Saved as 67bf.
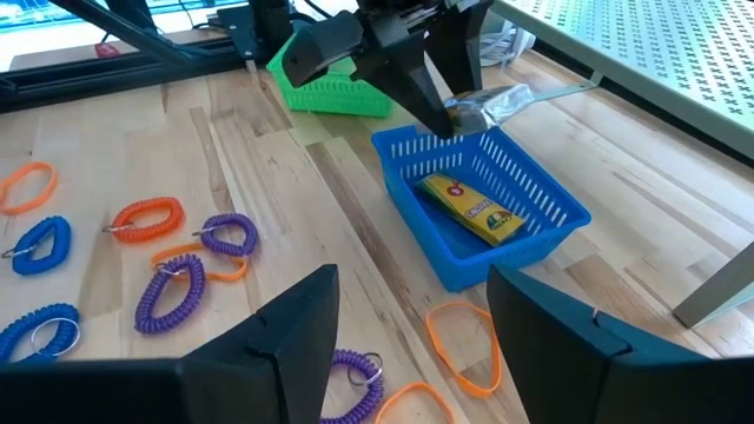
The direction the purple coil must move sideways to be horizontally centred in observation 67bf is right.
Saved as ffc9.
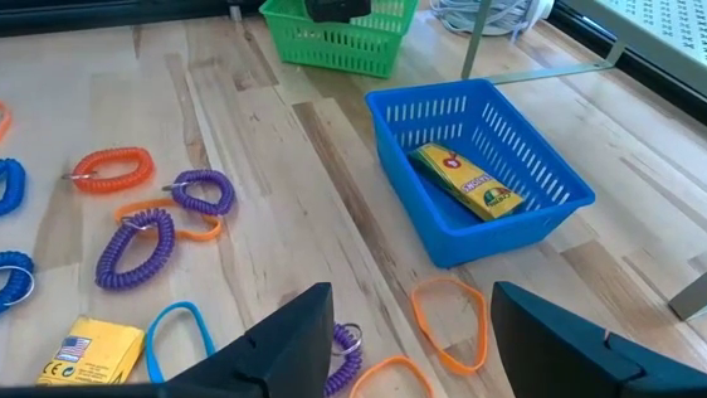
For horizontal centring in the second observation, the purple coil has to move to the right.
